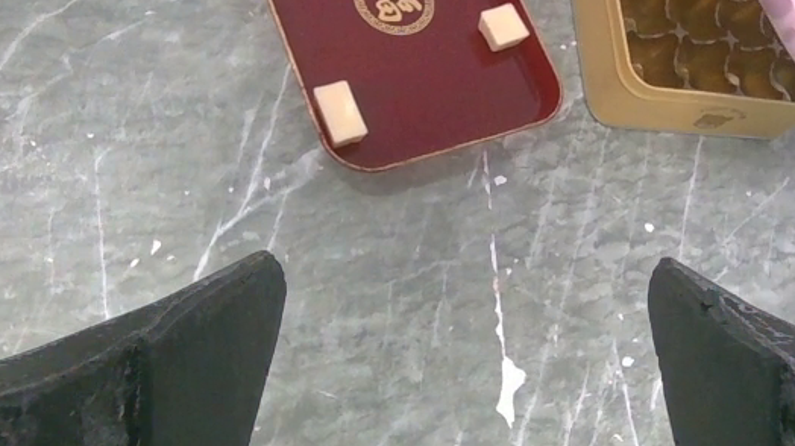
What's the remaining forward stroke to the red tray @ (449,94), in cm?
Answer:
That'd be 24.2 centimetres.
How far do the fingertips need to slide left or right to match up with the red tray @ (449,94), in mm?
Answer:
I'd say 23 millimetres left.
